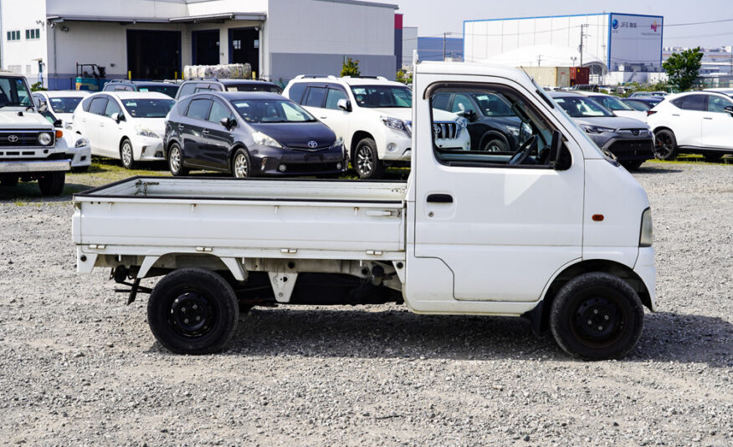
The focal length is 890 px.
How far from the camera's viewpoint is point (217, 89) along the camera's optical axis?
2058 cm

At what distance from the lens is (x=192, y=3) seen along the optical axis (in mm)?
59062

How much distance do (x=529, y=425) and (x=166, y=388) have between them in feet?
7.50

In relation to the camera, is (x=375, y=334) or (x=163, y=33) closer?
(x=375, y=334)

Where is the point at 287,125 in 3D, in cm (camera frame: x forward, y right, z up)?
(1595, -141, 175)

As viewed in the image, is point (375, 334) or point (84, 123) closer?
point (375, 334)

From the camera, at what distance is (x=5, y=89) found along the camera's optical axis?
15.6 meters

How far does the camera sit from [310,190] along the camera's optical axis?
7480 mm

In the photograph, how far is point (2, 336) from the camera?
22.8 ft

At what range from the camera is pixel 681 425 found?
5.17m

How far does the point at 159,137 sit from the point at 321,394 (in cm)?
1431

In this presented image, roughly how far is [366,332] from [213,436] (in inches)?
93.6

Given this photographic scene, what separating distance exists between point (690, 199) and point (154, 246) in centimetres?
1168

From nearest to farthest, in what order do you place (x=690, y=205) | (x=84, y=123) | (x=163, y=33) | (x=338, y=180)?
(x=338, y=180)
(x=690, y=205)
(x=84, y=123)
(x=163, y=33)

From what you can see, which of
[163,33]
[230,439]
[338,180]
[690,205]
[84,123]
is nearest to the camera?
[230,439]

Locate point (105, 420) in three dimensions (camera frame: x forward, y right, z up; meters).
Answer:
(5.16, -1.51, -1.14)

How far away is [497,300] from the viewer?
6.25 metres

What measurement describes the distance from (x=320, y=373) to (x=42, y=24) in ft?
179

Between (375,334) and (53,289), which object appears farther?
(53,289)

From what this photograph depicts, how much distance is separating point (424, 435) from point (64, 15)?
5415cm

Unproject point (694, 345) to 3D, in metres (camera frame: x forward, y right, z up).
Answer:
(6.84, 2.51, -0.93)

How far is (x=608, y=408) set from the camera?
214 inches

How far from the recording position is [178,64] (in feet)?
197
